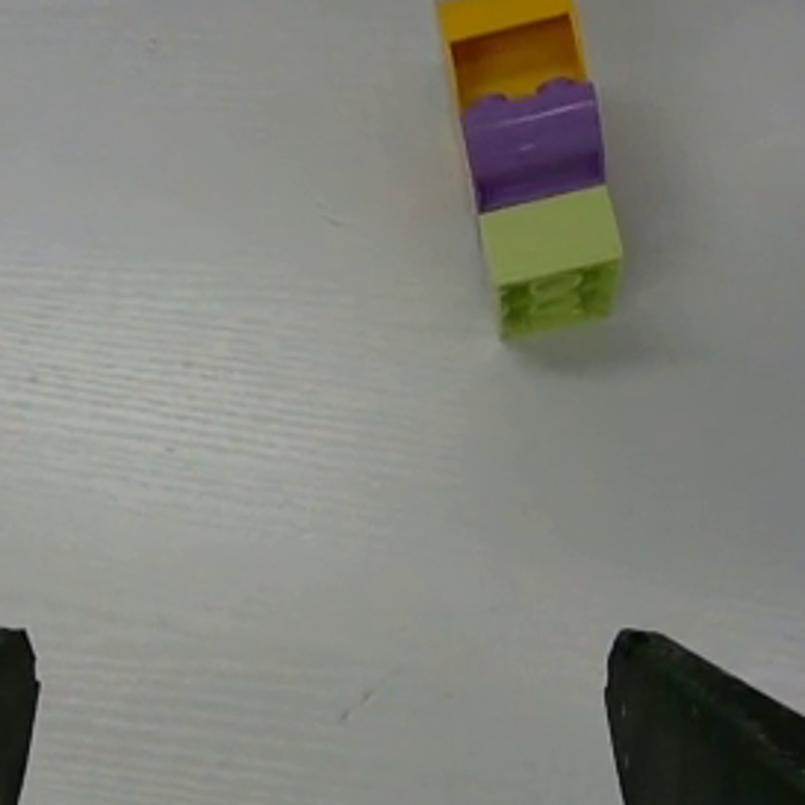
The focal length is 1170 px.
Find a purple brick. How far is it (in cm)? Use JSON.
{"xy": [538, 145], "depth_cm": 27.1}
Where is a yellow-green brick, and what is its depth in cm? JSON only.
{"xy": [549, 249], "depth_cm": 27.8}
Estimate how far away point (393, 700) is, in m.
0.314
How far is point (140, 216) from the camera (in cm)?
35.1
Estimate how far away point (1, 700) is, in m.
0.137
